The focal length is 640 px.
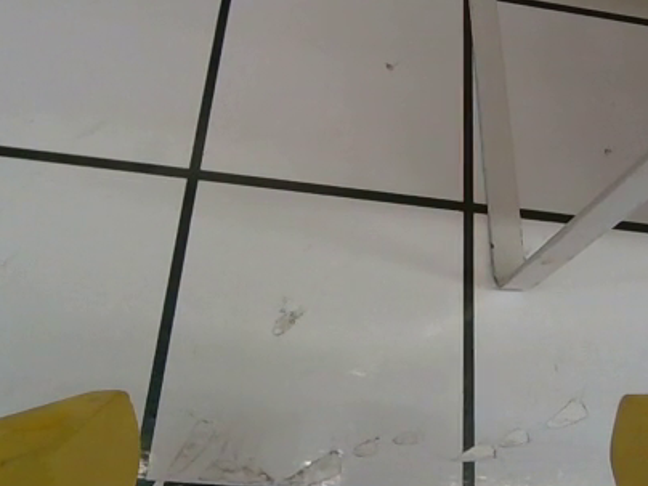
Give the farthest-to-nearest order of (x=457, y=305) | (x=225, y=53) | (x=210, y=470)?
(x=225, y=53) > (x=457, y=305) > (x=210, y=470)

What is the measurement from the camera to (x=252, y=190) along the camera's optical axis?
0.225m

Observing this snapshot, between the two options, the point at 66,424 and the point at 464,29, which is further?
the point at 464,29

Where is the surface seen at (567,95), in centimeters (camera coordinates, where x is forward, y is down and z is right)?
(25.2, -6.1, 10.0)

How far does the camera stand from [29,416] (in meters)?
0.086

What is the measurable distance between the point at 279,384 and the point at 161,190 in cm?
7.7

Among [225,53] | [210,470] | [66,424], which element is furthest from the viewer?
[225,53]

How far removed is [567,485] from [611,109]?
0.147 metres

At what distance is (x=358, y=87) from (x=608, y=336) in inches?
5.12

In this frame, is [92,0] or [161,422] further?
[92,0]

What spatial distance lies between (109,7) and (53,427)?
20.2 cm

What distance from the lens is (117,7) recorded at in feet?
0.796

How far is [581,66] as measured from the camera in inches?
10.13

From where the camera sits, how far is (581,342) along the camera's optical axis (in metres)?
0.220

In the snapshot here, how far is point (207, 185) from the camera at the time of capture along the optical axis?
0.224 m

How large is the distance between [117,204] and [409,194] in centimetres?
10.2

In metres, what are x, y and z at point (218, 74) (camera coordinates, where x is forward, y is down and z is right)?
(0.238, -0.064, -0.039)

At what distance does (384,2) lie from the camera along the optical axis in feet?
0.842

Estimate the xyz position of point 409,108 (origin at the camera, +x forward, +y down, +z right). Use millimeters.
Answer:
(242, -52, 34)

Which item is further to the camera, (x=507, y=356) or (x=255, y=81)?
(x=255, y=81)

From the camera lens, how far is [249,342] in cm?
20.9

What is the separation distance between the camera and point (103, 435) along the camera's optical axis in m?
0.087

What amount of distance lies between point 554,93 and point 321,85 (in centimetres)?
9.6
